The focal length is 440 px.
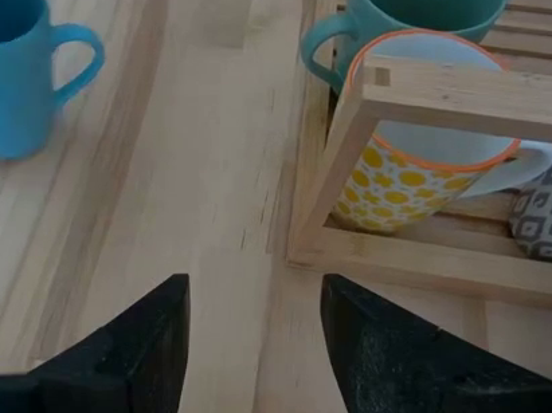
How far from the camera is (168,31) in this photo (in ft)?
1.222

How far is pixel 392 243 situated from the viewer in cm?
27.7

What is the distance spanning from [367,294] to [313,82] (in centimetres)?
27.9

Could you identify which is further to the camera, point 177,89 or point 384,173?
point 177,89

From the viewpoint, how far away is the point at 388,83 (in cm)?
14.3

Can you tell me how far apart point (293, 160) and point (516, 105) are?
0.636 feet

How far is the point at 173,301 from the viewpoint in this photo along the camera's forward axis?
85 millimetres

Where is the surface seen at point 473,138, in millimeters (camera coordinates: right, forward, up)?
(90, 213, 31)

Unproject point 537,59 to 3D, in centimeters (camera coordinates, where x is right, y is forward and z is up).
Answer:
(22.0, 40.0, 12.4)

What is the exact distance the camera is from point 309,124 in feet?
1.084

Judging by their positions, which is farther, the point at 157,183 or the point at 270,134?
the point at 270,134

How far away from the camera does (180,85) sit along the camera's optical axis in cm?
34.8

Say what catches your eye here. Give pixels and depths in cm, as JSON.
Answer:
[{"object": "yellow-dotted mug", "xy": [422, 165], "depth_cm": 20.3}]

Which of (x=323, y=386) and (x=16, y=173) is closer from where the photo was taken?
(x=323, y=386)

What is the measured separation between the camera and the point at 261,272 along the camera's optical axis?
0.938 feet

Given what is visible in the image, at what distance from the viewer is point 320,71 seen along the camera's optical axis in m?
0.304

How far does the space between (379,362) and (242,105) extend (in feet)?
0.956

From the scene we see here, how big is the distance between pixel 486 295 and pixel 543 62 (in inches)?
8.99
